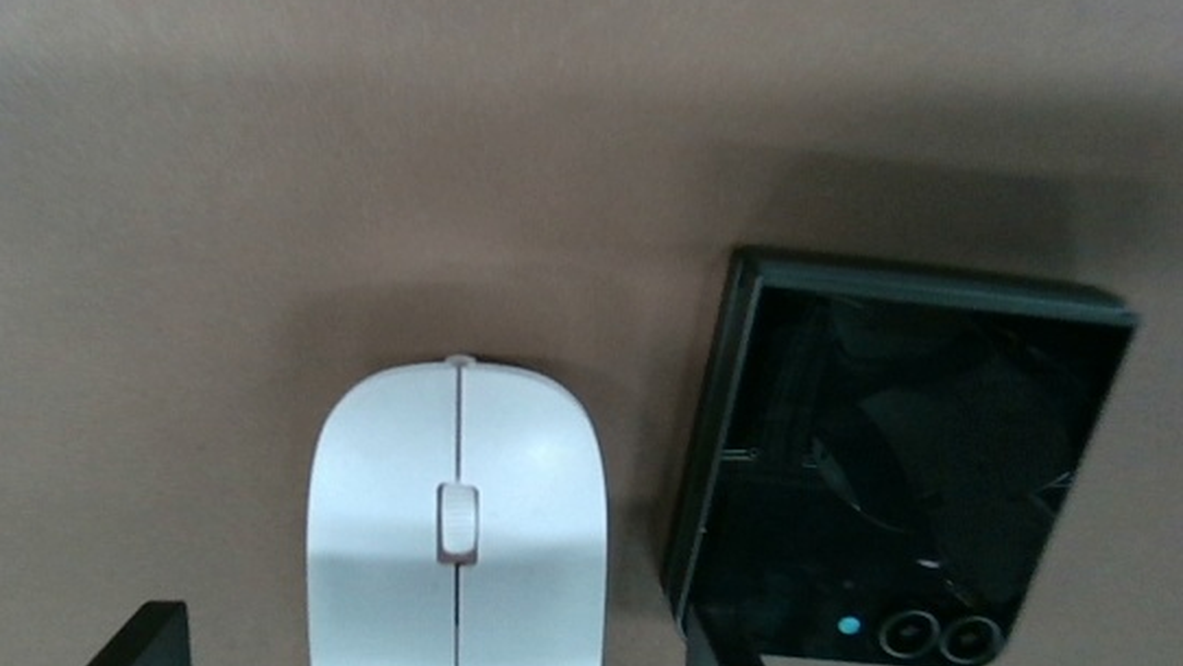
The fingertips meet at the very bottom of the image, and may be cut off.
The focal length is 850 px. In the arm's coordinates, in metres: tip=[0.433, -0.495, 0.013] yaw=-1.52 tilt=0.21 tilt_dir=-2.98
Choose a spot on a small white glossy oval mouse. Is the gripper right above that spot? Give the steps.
Small white glossy oval mouse: pixel (459, 612)
Spot straight below the gripper: (438, 652)
Error right in the image ≈ 0.005 m
Error up in the image ≈ 0.013 m
Image right, in the arm's axes = (cos(yaw), sin(yaw)) = (cos(-1.52), sin(-1.52)) = (0.051, -0.999)
Image up, in the arm's axes = (-sin(yaw), cos(yaw)) = (0.999, 0.051)
Move = error right · image right + error up · image up = 0.005 · (0.051, -0.999) + 0.013 · (0.999, 0.051) = (0.013, -0.004) m
New position = tip + move = (0.433, -0.495) + (0.013, -0.004) = (0.446, -0.499) m
Distance to move = √(0.013² + (-0.004)²) = 0.014 m
Lined up (within 0.02 m)? 0.014 < 0.02, so yes
